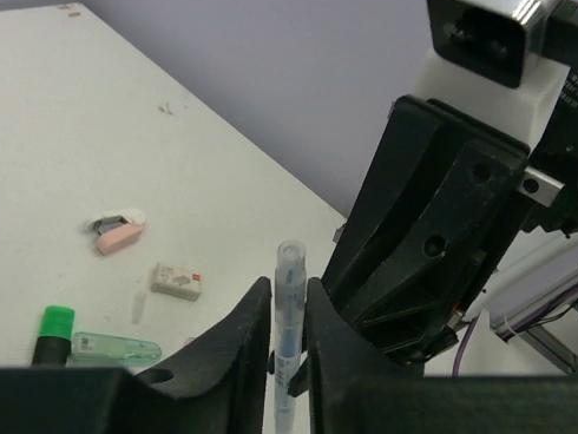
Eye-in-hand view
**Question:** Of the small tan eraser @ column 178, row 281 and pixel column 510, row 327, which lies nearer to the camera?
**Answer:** the small tan eraser @ column 178, row 281

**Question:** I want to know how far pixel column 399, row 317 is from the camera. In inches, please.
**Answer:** about 8.4 in

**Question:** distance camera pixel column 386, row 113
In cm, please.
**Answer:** about 79.2 cm

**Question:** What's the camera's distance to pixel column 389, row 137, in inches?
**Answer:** about 7.6 in

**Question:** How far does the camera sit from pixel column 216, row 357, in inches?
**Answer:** about 3.3 in

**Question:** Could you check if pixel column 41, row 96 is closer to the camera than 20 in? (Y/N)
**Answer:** N

